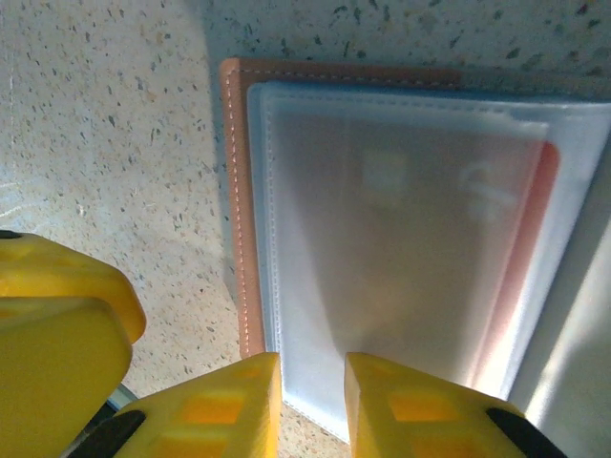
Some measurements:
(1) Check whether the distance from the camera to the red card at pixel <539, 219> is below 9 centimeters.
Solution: Yes
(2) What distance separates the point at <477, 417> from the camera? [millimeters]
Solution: That's 60 millimeters.
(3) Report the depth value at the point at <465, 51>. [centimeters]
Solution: 6.8 centimeters or so.
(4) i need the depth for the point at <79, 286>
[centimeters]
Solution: Maybe 7.3 centimeters.
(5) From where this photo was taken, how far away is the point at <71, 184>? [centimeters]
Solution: Close to 18.6 centimeters.
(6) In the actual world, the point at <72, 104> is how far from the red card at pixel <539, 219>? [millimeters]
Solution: 174 millimeters
